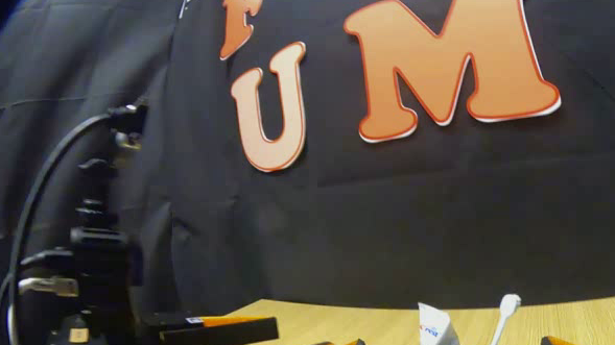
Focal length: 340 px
> What distance is point x=524, y=155 from the camera at, in millimeters? Answer in JSON.
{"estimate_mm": 436}
> What distance is point x=334, y=307 from the camera at, in millimeters? Answer in JSON.
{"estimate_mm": 733}
> What distance is point x=416, y=323 from the camera at, in millimeters? Answer in JSON.
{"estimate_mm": 551}
> What distance is point x=195, y=166 from the camera at, in millimeters? Answer in JSON.
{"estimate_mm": 942}
